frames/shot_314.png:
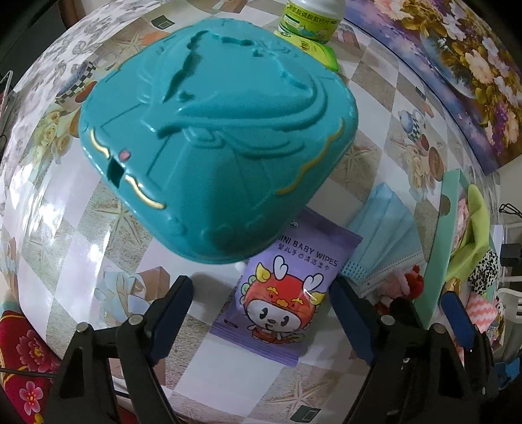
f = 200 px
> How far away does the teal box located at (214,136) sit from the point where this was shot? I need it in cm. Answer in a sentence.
The camera sees the teal box located at (214,136) at a depth of 4.4 cm.
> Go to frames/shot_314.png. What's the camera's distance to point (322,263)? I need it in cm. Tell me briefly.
In camera coordinates, point (322,263) has a depth of 11.0 cm.
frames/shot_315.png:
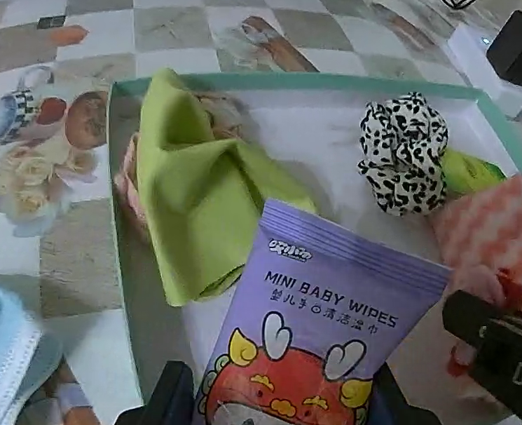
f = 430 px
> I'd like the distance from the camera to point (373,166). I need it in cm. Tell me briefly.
Point (373,166) sits 25.0 cm from the camera.
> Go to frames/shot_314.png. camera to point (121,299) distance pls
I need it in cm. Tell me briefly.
Point (121,299) lies at roughly 10.4 cm from the camera.
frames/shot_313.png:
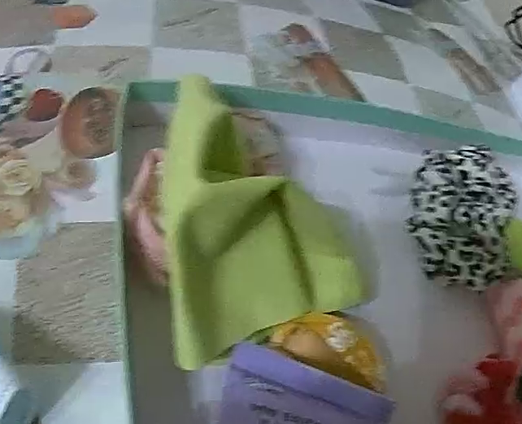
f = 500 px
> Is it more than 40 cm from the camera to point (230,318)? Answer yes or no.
No
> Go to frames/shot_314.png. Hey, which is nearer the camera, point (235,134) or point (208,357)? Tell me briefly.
Depth-wise, of point (235,134) and point (208,357), the nearer is point (235,134).
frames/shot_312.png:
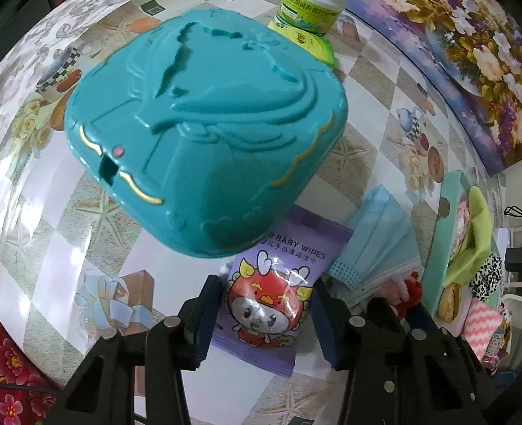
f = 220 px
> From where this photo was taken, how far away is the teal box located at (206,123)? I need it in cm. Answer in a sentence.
The camera depth at the teal box located at (206,123) is 4.7 cm.
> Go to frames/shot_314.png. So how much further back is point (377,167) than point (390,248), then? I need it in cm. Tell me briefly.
Relative to point (390,248), point (377,167) is further back by 3.6 cm.
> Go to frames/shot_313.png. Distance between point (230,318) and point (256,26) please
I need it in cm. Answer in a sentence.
Measured in 3D, the distance from point (230,318) to point (256,26) is 23.8 cm.
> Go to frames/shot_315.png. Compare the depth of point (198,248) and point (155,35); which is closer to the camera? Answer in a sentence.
Of point (198,248) and point (155,35), the camera is closer to point (198,248).
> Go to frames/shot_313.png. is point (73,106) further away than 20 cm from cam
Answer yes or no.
Yes
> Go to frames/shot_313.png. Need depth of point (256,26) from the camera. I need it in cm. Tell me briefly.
By my estimate, point (256,26) is 34.3 cm from the camera.
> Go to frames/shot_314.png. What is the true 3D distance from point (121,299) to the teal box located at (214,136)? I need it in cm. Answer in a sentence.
The estimated distance from the teal box located at (214,136) to point (121,299) is 12.8 cm.
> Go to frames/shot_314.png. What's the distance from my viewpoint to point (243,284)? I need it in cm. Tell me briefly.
Along the camera's viewing axis, point (243,284) is 11.3 cm out.
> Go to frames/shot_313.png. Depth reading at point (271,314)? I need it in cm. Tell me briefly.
Point (271,314) sits 18.8 cm from the camera.
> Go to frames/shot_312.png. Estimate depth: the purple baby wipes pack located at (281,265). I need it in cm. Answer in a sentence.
The camera depth at the purple baby wipes pack located at (281,265) is 11.3 cm.
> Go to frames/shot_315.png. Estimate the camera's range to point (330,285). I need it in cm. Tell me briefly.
Along the camera's viewing axis, point (330,285) is 11.3 cm out.
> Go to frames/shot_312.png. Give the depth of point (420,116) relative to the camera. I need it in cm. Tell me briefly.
The picture puts point (420,116) at a depth of 21.0 cm.
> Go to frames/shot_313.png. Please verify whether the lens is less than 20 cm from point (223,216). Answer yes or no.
Yes
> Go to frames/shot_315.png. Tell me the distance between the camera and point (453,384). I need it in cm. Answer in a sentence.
From where the picture was taken, point (453,384) is about 19.9 cm away.
